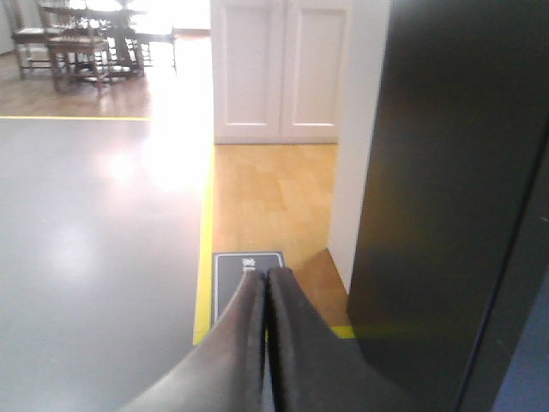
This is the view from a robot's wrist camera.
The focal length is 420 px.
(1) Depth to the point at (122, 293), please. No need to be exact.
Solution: 151 centimetres from the camera.
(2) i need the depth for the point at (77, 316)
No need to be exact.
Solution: Depth: 142 centimetres.
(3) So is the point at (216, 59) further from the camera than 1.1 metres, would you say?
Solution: Yep
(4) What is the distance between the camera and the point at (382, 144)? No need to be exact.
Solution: I'd say 103 centimetres.
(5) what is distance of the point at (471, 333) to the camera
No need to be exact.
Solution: That's 69 centimetres.
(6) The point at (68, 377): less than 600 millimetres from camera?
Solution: Nope
